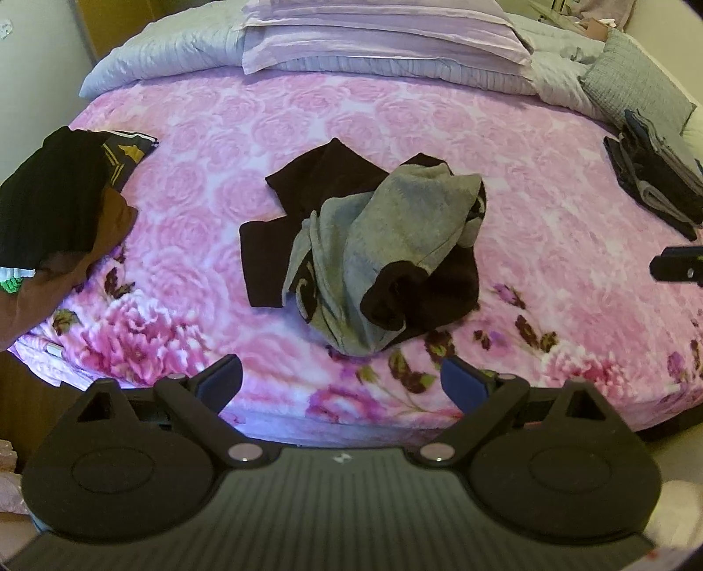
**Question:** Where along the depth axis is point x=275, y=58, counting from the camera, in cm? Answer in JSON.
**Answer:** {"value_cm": 67.6}

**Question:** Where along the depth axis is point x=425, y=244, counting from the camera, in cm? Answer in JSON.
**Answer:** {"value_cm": 33.9}

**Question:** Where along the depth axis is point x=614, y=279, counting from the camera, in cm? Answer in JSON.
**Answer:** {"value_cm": 43.7}

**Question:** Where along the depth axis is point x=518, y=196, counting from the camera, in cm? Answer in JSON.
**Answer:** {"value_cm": 52.8}

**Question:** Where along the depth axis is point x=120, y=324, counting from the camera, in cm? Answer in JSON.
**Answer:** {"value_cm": 38.1}

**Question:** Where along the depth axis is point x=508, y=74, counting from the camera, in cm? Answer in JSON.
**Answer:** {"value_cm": 64.6}

